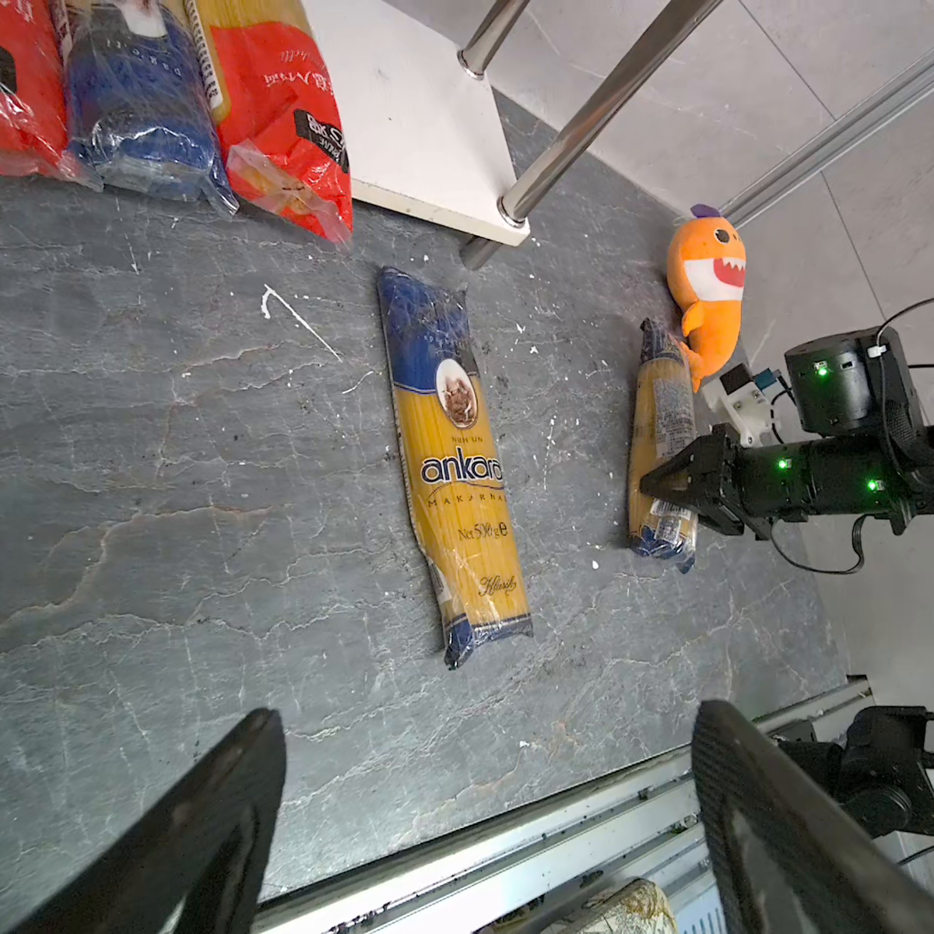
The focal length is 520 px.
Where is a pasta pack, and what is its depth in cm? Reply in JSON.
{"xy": [449, 458], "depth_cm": 37.6}
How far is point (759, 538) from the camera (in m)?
0.48
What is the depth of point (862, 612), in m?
0.75
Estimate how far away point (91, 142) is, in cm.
23.1
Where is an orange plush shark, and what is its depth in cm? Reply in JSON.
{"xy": [708, 258], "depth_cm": 68.9}
